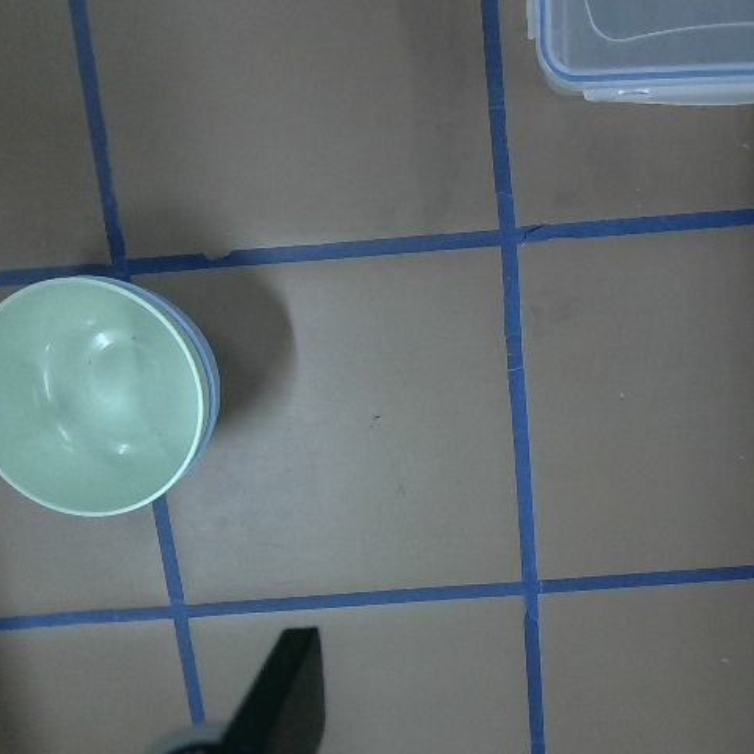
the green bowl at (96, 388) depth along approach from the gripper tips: 0.307 metres.
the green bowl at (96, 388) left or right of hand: Left.
